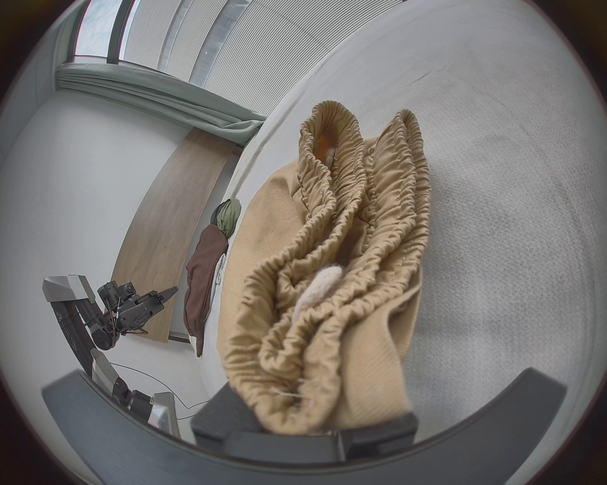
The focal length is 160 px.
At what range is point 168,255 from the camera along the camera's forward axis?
0.76 metres

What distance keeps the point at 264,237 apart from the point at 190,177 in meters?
1.12

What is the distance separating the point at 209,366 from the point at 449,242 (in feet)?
1.51

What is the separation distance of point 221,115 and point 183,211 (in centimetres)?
74.0

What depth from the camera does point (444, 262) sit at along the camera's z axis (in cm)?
6.1

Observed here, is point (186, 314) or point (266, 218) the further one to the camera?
point (186, 314)

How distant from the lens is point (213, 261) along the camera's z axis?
16.84 inches

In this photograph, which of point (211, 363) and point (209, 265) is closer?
point (211, 363)

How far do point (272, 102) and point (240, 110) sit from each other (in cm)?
23.5

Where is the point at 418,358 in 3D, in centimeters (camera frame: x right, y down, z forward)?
(5.3, 5.3, 5.6)

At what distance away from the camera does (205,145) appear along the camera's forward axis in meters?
1.03

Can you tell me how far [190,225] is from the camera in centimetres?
87.4

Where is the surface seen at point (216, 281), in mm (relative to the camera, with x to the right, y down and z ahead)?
(-235, 103, 409)

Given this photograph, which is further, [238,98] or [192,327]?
[238,98]

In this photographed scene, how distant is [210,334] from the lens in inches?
13.01

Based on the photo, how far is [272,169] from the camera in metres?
0.32

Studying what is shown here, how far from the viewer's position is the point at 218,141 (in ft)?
3.63

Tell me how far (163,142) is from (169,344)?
1352mm

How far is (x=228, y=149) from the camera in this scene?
114.7 centimetres

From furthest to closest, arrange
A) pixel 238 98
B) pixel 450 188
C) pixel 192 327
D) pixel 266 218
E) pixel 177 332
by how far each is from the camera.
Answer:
pixel 238 98, pixel 177 332, pixel 192 327, pixel 266 218, pixel 450 188

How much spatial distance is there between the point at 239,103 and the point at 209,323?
1355 mm

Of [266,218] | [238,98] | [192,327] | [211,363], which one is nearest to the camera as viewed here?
[266,218]

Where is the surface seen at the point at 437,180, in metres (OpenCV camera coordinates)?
(0.075, -0.035, 0.072)
